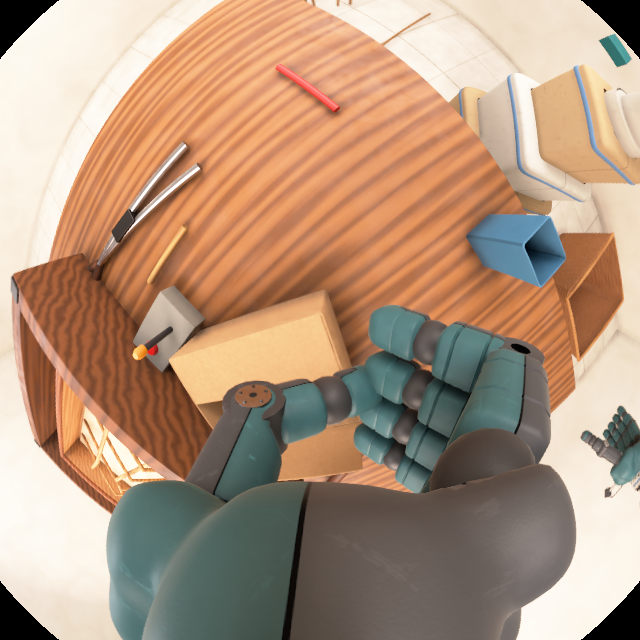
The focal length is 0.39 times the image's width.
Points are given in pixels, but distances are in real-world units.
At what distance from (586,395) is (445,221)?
213.5 cm

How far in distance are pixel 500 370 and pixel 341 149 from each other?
12.71 inches

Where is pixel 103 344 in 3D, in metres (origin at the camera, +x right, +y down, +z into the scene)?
(-0.356, 0.040, 0.299)

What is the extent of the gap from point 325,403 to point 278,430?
0.03m

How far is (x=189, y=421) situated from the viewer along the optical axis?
0.36 meters

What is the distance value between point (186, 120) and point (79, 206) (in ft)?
1.00

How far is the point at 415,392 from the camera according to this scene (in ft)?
0.38

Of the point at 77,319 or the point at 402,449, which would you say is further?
the point at 77,319

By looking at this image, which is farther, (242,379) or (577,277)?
(577,277)

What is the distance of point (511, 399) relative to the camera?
0.05m

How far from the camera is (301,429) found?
0.11 metres

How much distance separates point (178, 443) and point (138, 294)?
0.877 ft

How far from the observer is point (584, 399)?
41.22 inches

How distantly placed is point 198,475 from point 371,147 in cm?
36.6

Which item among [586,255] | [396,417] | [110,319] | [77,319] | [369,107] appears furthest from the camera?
[586,255]

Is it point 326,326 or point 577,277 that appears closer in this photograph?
point 326,326

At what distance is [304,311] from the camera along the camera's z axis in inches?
10.89

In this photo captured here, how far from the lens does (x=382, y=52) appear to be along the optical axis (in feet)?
0.67

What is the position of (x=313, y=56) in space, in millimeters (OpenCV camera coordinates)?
(-9, -384, 216)

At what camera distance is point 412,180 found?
0.932 ft

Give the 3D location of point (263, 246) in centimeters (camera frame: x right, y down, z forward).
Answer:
(-7.8, -10.2, 32.9)

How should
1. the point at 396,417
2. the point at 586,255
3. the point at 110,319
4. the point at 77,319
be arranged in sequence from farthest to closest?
the point at 586,255
the point at 110,319
the point at 77,319
the point at 396,417

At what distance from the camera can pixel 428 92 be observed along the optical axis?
22.8 centimetres
